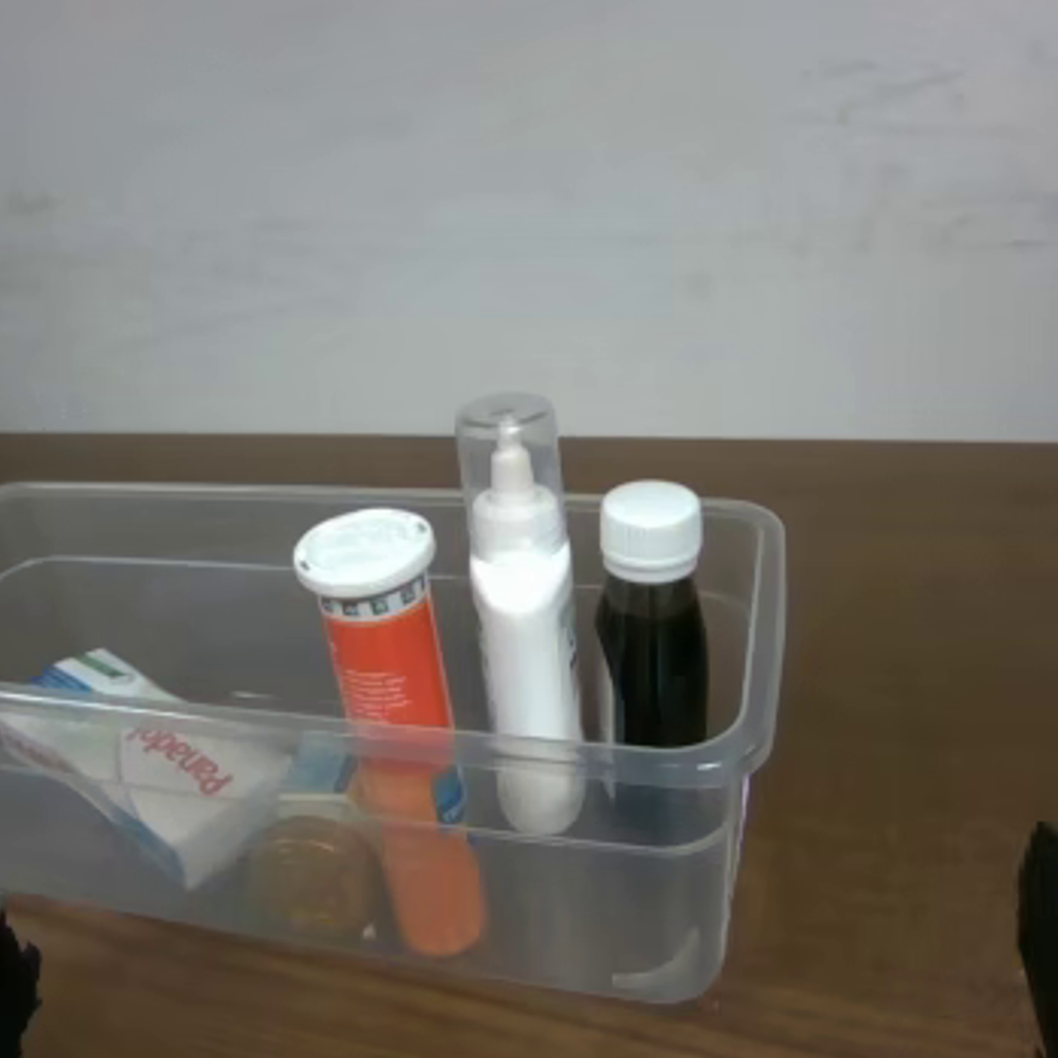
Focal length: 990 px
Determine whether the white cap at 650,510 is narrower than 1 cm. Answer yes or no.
No.
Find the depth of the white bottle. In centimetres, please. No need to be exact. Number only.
30
